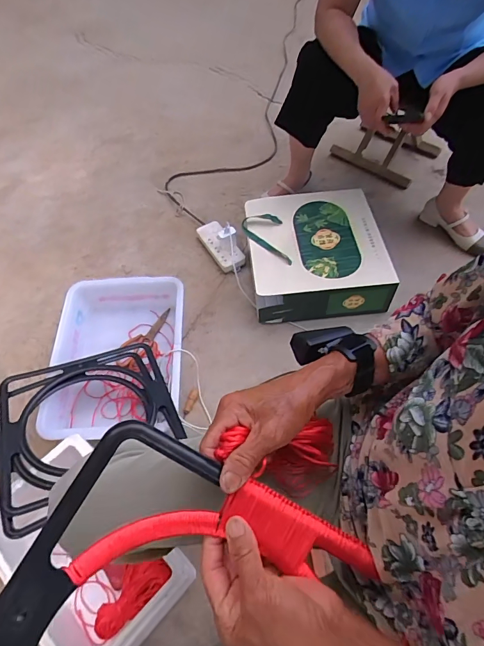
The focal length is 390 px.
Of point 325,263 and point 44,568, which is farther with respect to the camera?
point 325,263

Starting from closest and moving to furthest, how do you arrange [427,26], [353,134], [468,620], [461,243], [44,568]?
[468,620] < [44,568] < [427,26] < [461,243] < [353,134]

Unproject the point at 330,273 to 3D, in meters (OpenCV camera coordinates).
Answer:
(0.225, -0.127, 1.003)

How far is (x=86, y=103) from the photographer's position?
1623 mm

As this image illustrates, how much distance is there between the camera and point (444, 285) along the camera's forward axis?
0.394m

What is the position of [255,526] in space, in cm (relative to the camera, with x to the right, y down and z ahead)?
(1.2, 17.6, 33.9)

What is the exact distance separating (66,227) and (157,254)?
13.69 inches

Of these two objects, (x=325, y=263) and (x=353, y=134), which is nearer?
(x=325, y=263)

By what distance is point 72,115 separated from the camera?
1.595 metres

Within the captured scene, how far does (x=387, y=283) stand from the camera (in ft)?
3.174

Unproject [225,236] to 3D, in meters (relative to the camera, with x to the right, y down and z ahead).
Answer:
(-0.050, -0.255, 1.161)

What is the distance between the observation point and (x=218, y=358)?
3.413ft

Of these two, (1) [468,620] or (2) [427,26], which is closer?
(1) [468,620]

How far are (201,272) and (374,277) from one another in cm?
51.1

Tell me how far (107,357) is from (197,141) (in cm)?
99.6

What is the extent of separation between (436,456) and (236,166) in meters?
1.379

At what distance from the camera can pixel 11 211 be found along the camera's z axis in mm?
1311

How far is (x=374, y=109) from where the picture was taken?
82.7 cm

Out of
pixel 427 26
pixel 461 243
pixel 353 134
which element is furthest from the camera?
pixel 353 134

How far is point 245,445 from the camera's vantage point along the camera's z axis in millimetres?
341

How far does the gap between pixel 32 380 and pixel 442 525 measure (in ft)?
2.859

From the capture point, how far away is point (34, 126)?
1549 mm

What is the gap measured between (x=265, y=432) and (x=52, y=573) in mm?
200
